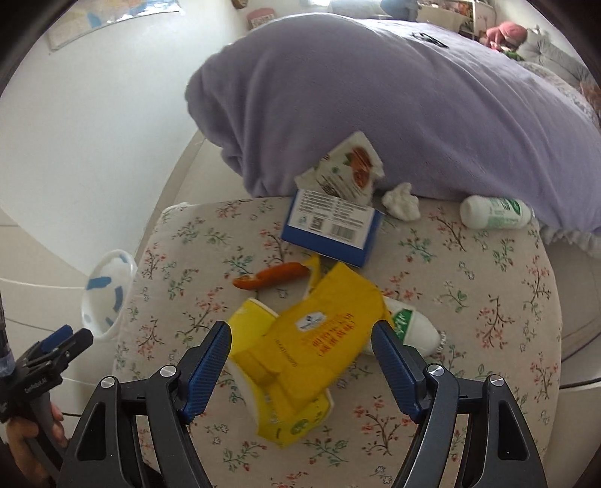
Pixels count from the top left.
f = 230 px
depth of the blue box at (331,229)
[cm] 21.7 centimetres
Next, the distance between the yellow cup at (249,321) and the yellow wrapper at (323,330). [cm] 7.1 centimetres
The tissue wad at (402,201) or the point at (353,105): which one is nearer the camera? The point at (353,105)
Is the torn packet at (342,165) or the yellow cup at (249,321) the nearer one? The yellow cup
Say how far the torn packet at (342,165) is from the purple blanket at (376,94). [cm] 8.7 centimetres
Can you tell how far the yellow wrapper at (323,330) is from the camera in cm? 15.3 centimetres
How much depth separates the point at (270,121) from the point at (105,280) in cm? 15.5 centimetres
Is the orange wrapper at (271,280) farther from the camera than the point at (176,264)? No
